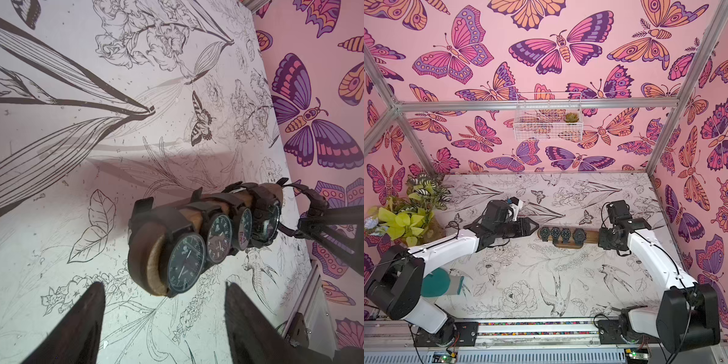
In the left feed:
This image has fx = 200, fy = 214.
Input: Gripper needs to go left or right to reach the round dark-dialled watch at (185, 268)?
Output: Right.
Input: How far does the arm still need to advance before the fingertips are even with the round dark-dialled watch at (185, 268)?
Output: 4.2 cm.
